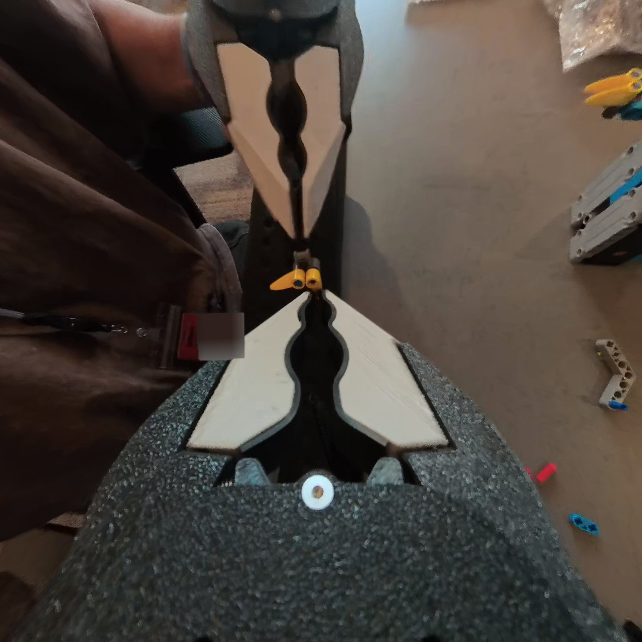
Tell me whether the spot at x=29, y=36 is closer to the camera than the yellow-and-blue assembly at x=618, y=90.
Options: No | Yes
No
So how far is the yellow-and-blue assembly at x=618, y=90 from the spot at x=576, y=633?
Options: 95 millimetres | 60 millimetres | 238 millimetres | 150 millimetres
238 millimetres
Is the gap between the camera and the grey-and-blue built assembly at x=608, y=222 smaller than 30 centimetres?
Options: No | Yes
Yes
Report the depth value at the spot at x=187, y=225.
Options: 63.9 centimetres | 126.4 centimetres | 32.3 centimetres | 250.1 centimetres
32.3 centimetres
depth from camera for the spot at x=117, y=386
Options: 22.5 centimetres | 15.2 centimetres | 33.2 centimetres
22.5 centimetres
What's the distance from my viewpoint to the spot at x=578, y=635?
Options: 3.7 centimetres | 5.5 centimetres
3.7 centimetres
